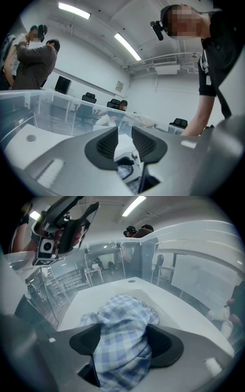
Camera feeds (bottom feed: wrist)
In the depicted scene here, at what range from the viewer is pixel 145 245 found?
212 millimetres

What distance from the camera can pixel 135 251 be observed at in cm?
25.7

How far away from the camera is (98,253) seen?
0.234 meters

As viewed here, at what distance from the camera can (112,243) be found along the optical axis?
0.220 metres

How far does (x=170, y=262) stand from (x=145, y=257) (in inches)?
5.10

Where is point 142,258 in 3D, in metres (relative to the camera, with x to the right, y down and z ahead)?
(0.102, -0.194, 0.267)

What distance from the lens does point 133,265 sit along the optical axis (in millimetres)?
306

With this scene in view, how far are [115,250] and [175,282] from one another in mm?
286

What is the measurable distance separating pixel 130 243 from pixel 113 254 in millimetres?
103

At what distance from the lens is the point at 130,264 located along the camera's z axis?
0.299 meters

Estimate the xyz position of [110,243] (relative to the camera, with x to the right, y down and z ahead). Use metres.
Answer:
(-0.058, -0.243, 0.218)

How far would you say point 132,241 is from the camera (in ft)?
0.756

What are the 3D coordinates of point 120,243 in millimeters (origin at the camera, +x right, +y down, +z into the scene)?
(-13, -248, 228)

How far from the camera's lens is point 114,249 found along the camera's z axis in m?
0.236

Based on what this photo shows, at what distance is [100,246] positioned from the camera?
0.704 ft
